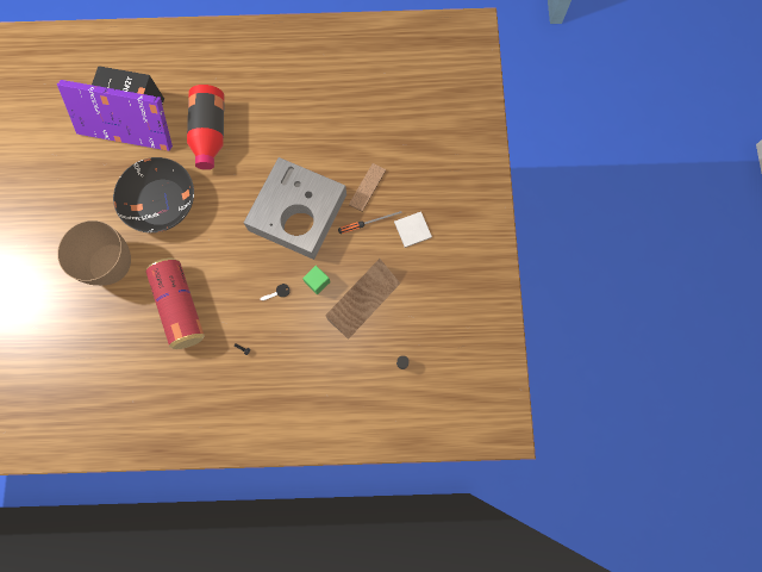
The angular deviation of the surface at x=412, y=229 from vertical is 90°.
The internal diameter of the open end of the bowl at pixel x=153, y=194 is 127 millimeters.
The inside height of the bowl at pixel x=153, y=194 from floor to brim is 33 millimeters.
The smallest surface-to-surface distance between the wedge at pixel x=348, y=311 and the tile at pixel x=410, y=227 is 49 millimeters.
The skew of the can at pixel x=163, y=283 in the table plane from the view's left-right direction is 68°.
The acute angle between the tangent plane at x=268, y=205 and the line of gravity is 90°.
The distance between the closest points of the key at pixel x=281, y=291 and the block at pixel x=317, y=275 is 26 millimeters.
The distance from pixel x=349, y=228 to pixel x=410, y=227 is 99 millimeters.
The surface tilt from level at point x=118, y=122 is 67°.
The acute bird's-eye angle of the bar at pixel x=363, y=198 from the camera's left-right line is 62°.
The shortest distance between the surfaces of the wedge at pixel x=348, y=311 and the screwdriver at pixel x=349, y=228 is 68 millimeters.
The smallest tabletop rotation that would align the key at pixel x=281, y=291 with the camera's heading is 69°.
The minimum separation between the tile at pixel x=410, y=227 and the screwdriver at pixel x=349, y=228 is 9 millimeters.
